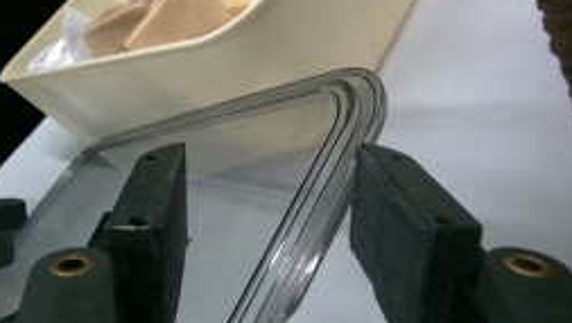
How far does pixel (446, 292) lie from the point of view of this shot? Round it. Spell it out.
Seven centimetres.

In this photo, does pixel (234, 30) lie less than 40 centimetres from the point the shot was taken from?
Yes.

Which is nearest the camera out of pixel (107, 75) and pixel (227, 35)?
Pixel (227, 35).

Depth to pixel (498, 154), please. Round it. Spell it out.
Seventeen centimetres.

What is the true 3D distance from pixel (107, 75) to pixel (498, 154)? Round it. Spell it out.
Eighteen centimetres.

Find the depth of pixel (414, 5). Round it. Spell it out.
Twenty-six centimetres.

